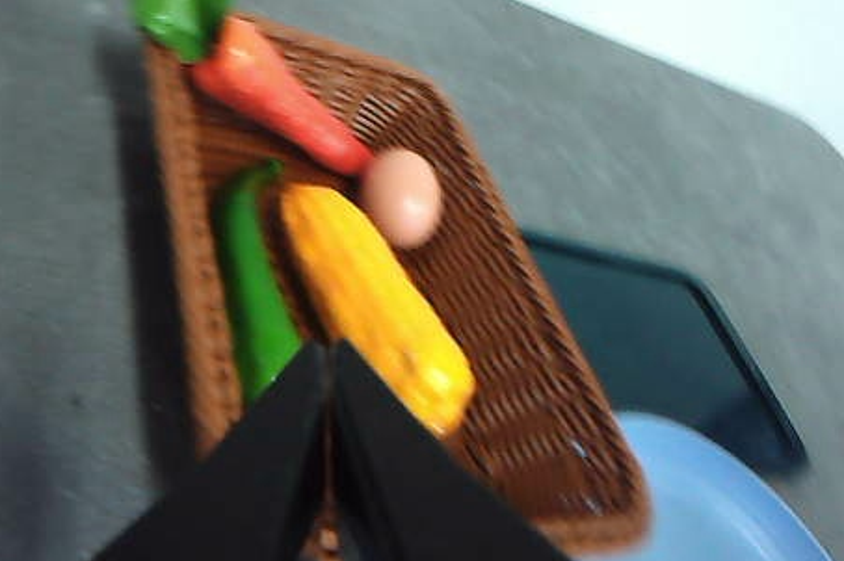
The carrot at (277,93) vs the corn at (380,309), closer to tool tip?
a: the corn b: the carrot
a
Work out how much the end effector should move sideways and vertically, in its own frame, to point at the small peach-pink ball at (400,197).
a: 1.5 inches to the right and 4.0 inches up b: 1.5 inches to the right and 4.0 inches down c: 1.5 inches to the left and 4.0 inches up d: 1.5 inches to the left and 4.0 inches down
b
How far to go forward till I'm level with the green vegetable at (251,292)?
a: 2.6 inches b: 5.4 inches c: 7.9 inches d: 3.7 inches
c
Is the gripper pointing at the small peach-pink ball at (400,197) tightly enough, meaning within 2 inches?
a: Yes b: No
b
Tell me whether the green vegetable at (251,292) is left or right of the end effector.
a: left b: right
a
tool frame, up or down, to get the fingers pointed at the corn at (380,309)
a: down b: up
a
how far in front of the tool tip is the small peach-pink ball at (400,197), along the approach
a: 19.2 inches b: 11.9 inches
b
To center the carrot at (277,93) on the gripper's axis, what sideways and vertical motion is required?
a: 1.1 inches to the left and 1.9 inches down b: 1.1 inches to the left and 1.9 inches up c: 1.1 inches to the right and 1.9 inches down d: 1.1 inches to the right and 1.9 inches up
a
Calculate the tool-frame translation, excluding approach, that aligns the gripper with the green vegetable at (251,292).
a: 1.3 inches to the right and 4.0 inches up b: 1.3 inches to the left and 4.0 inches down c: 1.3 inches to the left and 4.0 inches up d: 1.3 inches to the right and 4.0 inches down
b
